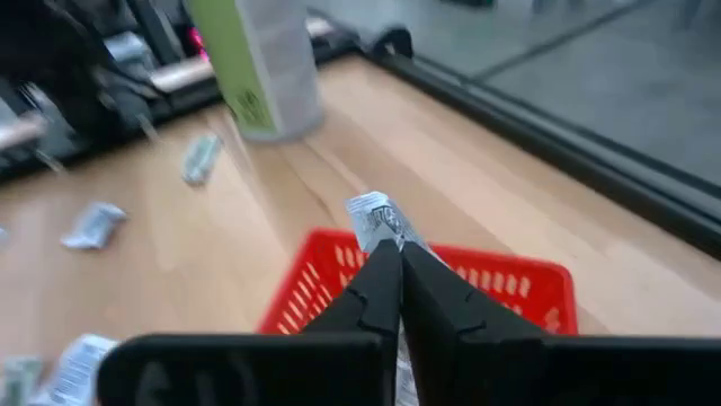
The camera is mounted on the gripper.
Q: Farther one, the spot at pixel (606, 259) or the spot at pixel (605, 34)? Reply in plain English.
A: The spot at pixel (605, 34) is the farther one.
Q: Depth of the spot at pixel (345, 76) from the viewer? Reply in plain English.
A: Estimated at 0.55m.
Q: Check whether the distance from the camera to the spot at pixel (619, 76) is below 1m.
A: no
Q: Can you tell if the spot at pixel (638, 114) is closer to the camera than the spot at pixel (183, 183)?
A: no
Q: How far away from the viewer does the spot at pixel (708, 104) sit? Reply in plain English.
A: Its depth is about 1.95m.
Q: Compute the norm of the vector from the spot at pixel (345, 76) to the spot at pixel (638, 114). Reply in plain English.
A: Looks like 2.11m.
